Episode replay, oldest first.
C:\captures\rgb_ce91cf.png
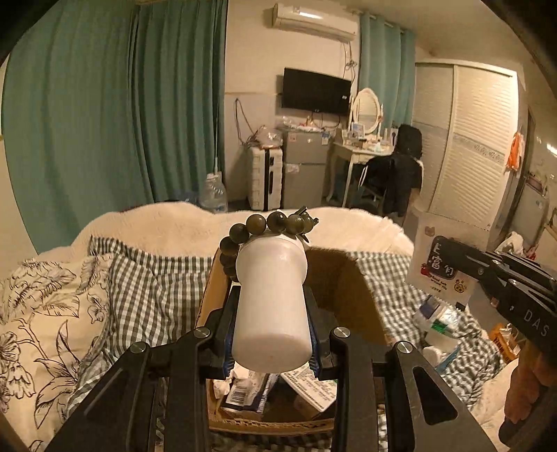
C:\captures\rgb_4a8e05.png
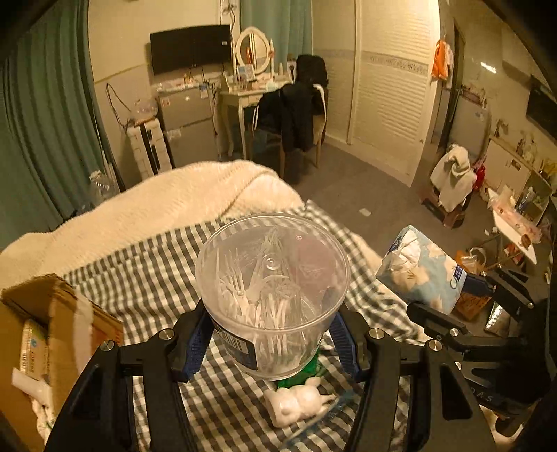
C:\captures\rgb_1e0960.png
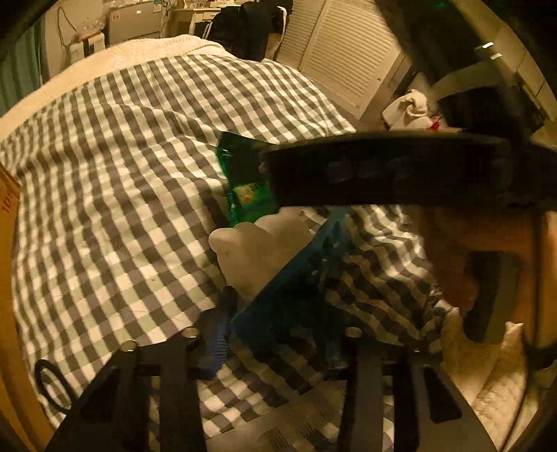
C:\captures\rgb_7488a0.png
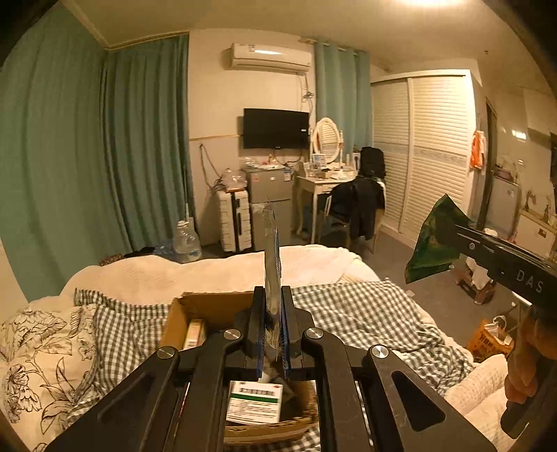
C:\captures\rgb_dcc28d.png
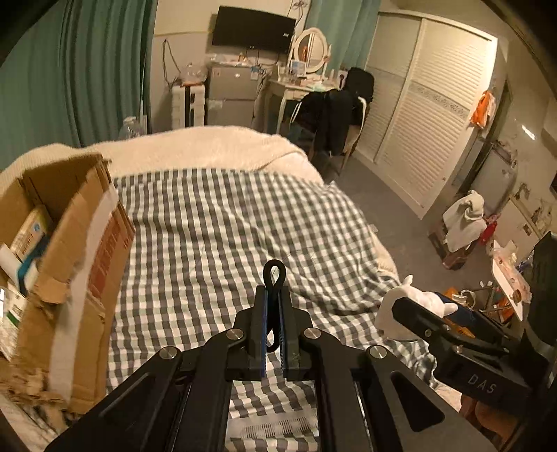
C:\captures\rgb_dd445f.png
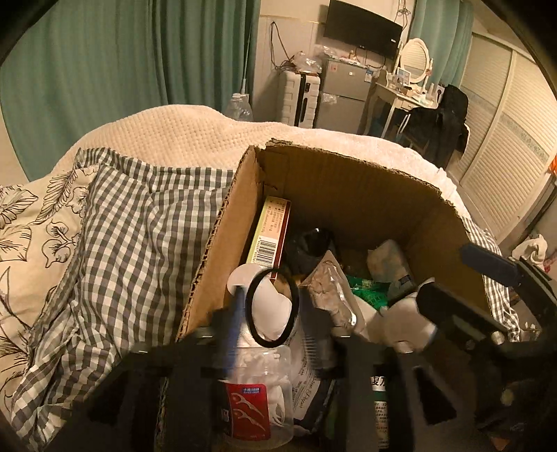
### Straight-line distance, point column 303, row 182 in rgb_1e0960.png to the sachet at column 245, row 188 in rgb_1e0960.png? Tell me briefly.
Roughly 0.07 m.

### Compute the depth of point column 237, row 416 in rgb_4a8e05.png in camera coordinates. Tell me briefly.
0.19 m from the camera.

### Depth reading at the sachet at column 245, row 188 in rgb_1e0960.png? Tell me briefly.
Depth: 0.13 m.

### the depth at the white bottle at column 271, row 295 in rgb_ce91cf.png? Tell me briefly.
Roughly 0.08 m from the viewpoint.

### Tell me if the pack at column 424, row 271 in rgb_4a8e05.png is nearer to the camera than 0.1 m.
no

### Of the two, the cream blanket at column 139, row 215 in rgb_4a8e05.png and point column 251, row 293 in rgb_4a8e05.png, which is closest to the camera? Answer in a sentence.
Pretty sure it's point column 251, row 293 in rgb_4a8e05.png.

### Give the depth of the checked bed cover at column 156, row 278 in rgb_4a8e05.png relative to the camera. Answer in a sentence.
Its depth is about 0.30 m.

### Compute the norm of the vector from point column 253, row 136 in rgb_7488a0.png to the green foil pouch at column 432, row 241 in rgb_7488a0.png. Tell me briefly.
Somewhere around 2.15 m.

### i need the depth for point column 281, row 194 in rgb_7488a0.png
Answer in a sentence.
Its depth is about 2.02 m.

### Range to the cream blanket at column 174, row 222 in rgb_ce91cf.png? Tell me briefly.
About 0.56 m from the camera.

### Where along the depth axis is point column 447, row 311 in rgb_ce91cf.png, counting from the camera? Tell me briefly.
Depth: 0.37 m.

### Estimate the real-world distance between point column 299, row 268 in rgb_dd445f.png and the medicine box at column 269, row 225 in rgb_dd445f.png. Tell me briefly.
Straight line: 0.07 m.

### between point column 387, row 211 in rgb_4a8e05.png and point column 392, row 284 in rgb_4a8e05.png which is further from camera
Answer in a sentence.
Point column 387, row 211 in rgb_4a8e05.png is the more distant one.

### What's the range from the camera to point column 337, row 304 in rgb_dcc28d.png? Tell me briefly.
Maybe 0.28 m.

